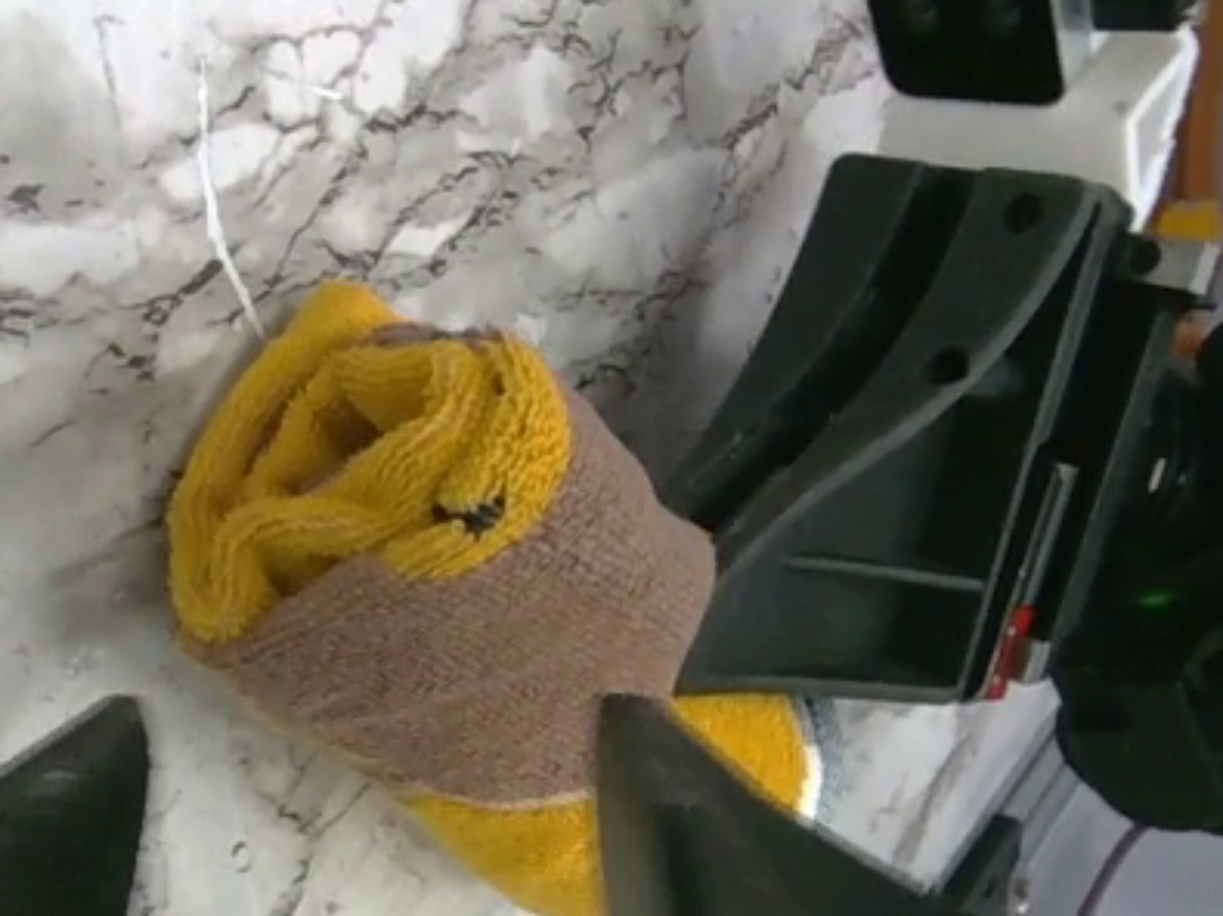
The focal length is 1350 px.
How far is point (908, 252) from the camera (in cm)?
26.4
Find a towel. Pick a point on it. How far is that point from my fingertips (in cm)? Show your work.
Where the fingertips would meet: at (367, 723), depth ≈ 14.9 cm
Towel: at (444, 577), depth ≈ 17.5 cm
Forward = object depth - fingertip depth = 17.5 - 14.9 = 2.6 cm
Right of the fingertips ≈ 0.9 cm
Down from the fingertips ≈ -1.6 cm
Distance = √(forward² + right² + down²) = √(2.6² + 0.9² + (-1.6)²) = 3.2 cm
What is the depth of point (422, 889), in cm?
26.4
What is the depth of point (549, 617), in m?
0.183
